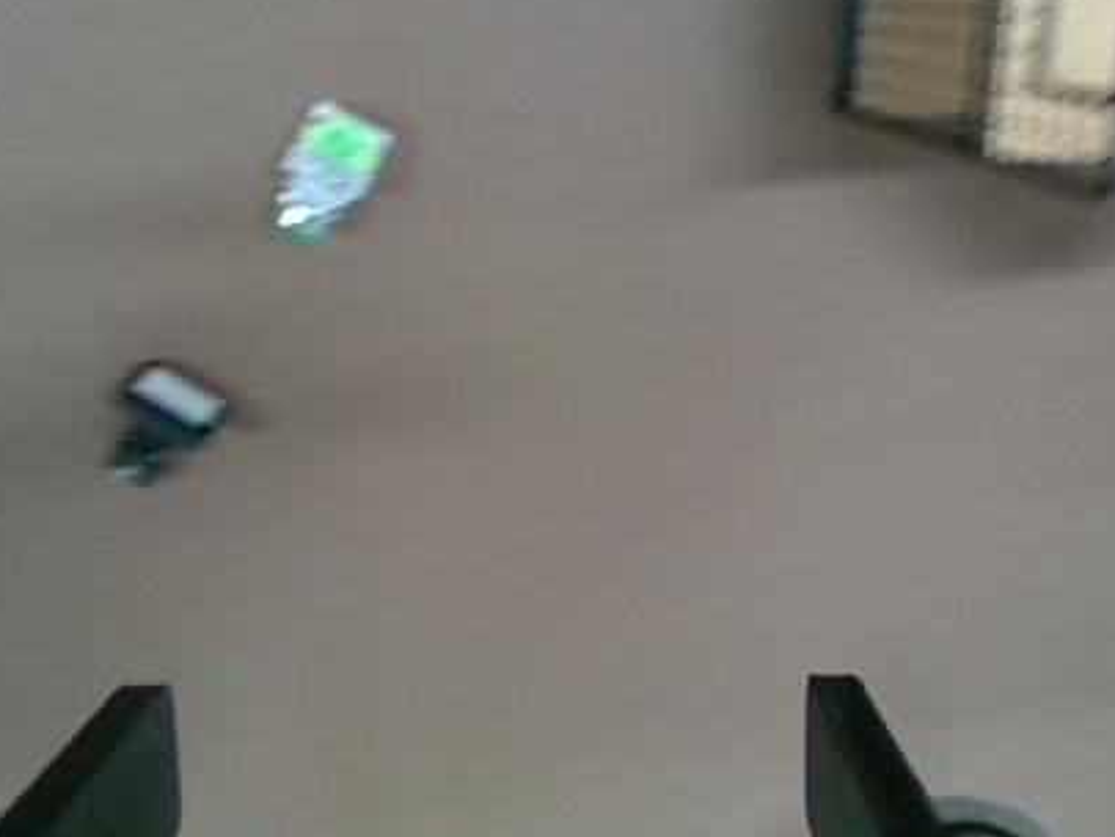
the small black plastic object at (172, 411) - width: 46 mm.
